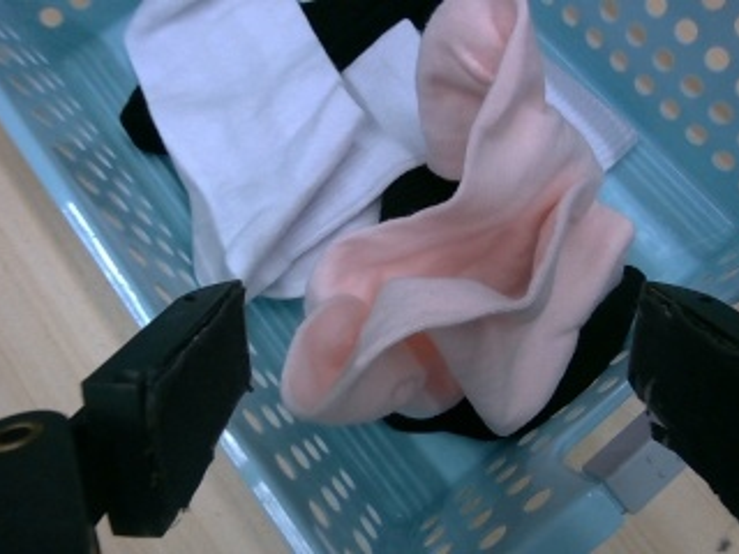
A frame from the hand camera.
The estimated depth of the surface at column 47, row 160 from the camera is 145 mm.
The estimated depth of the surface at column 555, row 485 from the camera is 129 mm.
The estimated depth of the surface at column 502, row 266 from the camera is 158 mm.
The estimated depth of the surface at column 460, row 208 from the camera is 142 mm.
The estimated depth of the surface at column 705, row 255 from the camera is 205 mm.
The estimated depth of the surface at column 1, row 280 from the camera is 227 mm.
